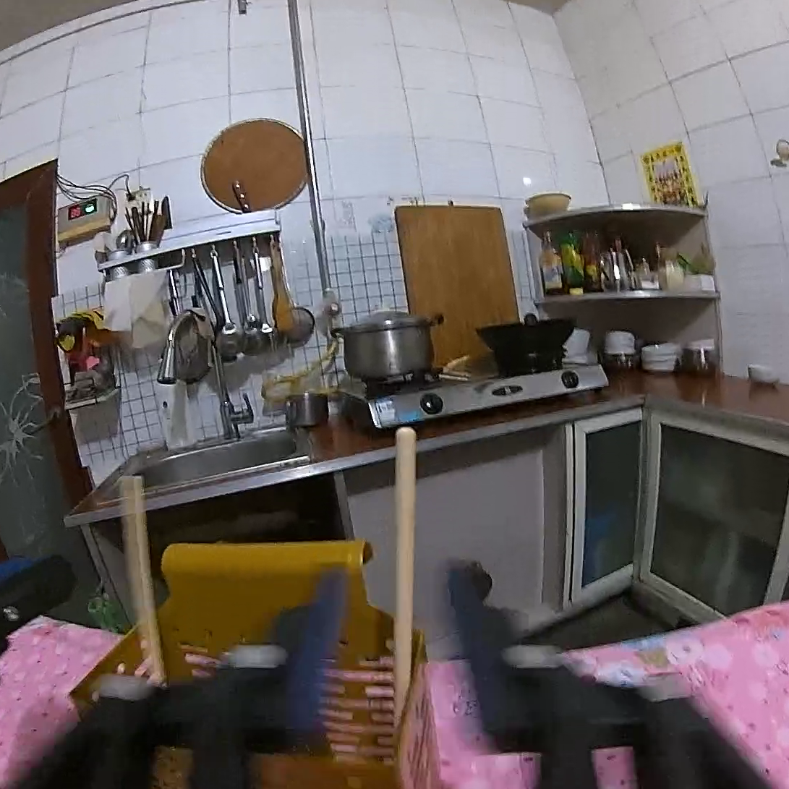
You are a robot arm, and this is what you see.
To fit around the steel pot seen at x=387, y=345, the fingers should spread 23.4 cm.
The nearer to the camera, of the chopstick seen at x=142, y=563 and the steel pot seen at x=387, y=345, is the chopstick.
